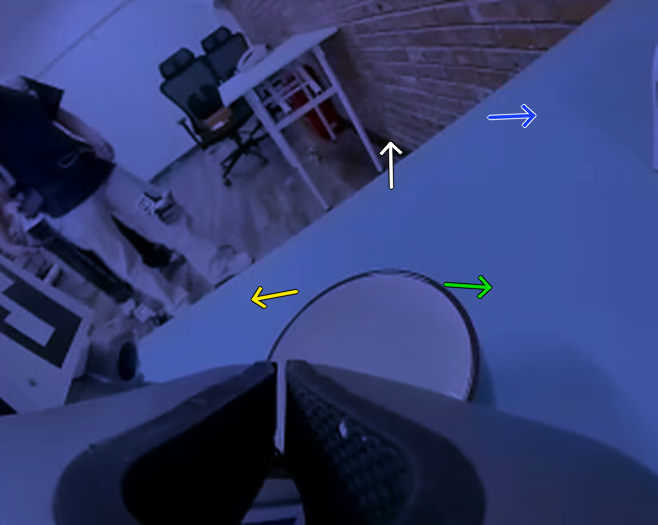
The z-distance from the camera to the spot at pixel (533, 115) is 286 mm.
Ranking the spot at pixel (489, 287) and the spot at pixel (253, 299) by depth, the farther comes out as the spot at pixel (253, 299).
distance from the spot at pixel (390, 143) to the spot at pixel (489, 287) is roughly 1614 mm
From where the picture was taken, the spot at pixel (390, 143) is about 1690 mm away.
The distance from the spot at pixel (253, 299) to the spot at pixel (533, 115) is 314 mm.
